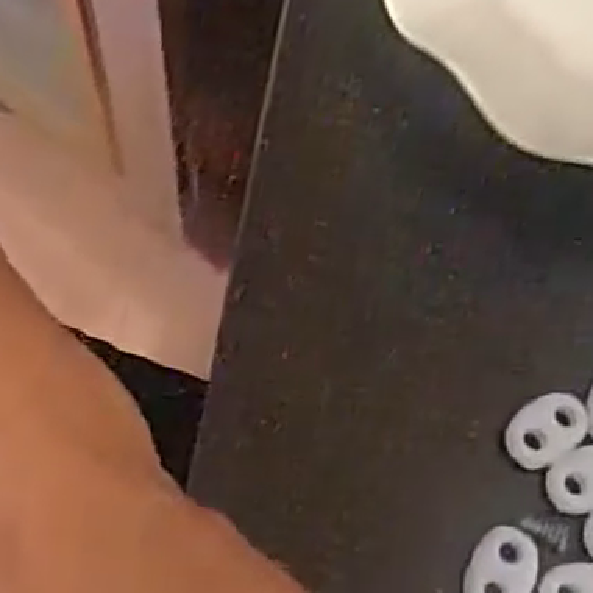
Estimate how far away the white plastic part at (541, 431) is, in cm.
26.5
